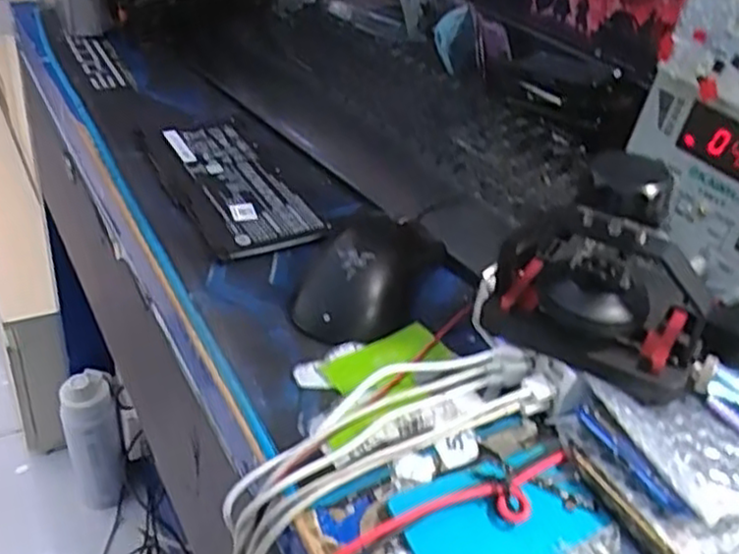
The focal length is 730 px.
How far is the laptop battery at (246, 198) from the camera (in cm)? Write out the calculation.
Edge pixels: (142, 129), (328, 230)
True span ≈ 16.0 cm
Span in pixels = √((328 - 142)² + (230 - 129)²) = 212 px
Distance = focal length × true span / span in pixels = 730 × 16.0 / 212 = 55.1 cm
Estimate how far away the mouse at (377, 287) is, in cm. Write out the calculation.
Edge pixels: (402, 220), (329, 344)
True span ≈ 9.1 cm
Span in pixels = √((402 - 329)² + (344 - 220)²) = 144 px
Distance = focal length × true span / span in pixels = 730 × 9.1 / 144 = 46.1 cm
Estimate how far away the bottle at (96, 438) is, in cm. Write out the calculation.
Edge pixels: (82, 371), (104, 508)
True span ≈ 21.7 cm
Span in pixels = √((104 - 82)² + (508 - 371)²) = 139 px
Distance = focal length × true span / span in pixels = 730 × 21.7 / 139 = 114.0 cm
